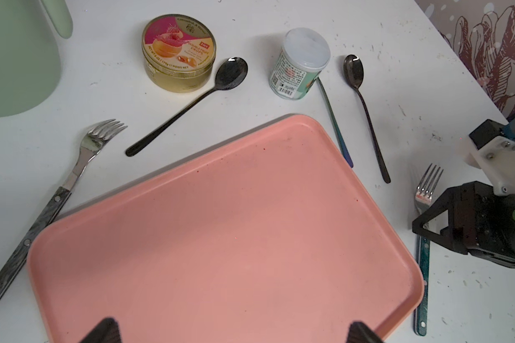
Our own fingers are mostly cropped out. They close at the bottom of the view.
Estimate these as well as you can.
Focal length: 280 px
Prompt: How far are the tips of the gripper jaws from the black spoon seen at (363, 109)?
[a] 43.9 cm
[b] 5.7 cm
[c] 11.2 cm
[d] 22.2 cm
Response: a

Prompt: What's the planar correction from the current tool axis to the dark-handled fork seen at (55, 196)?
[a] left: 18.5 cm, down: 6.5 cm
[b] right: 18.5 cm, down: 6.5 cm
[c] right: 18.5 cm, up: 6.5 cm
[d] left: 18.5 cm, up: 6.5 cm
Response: a

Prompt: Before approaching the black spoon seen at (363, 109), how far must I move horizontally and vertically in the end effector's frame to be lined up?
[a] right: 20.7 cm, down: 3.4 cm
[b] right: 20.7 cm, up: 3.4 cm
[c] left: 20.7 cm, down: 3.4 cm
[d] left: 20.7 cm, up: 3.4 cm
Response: a

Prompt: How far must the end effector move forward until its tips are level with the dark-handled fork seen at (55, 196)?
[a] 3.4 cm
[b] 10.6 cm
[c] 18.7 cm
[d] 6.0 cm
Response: c

